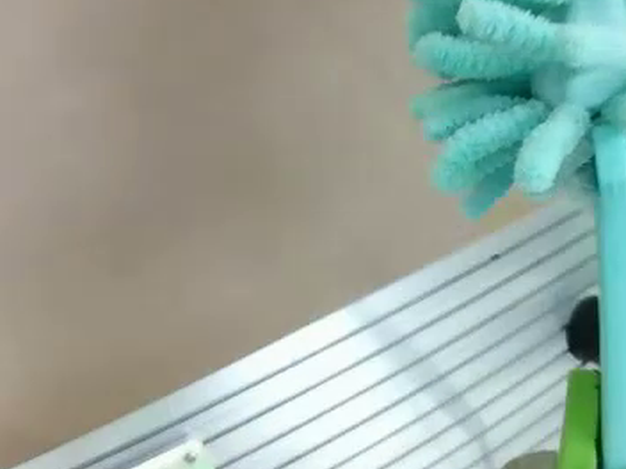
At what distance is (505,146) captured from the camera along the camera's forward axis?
5.47 inches

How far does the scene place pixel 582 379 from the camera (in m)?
0.129

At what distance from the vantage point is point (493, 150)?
0.458 feet

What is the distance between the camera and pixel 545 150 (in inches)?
4.92

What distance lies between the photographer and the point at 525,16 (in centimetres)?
12.3

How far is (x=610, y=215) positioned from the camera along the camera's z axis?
12.5cm

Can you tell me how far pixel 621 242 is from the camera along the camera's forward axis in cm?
12.3
